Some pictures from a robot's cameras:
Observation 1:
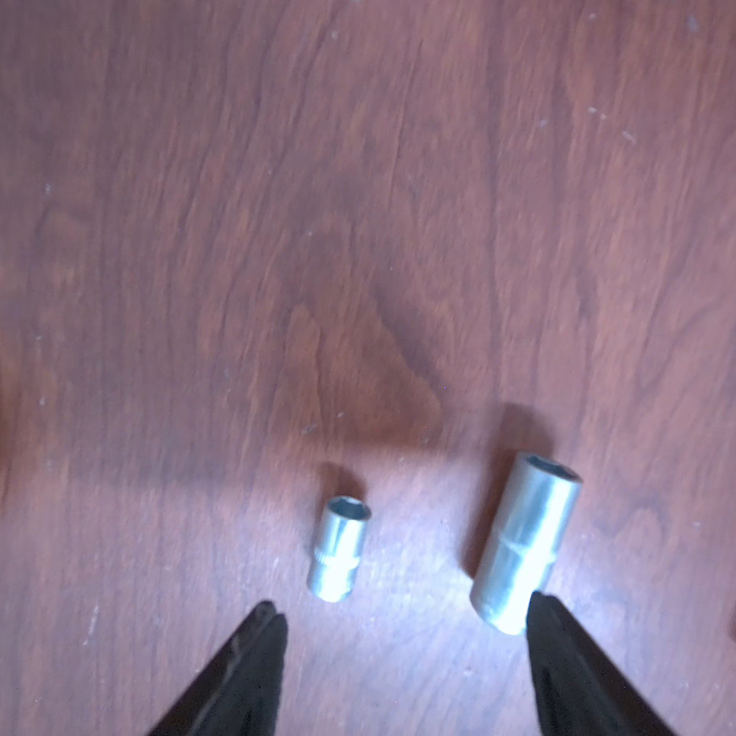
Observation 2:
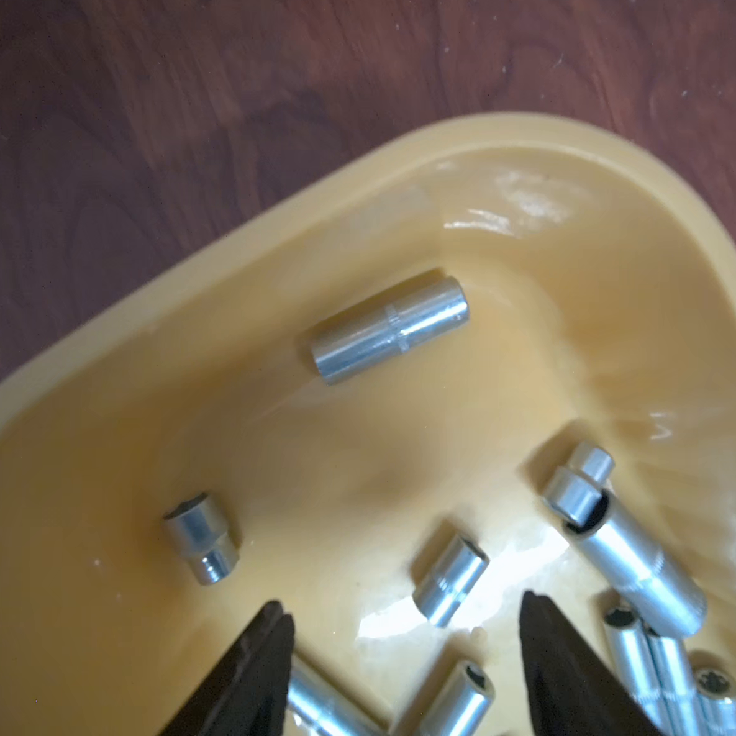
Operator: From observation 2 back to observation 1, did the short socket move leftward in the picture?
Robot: No
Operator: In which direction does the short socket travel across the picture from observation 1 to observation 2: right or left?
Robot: Left
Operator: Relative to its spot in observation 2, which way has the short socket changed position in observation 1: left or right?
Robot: Right
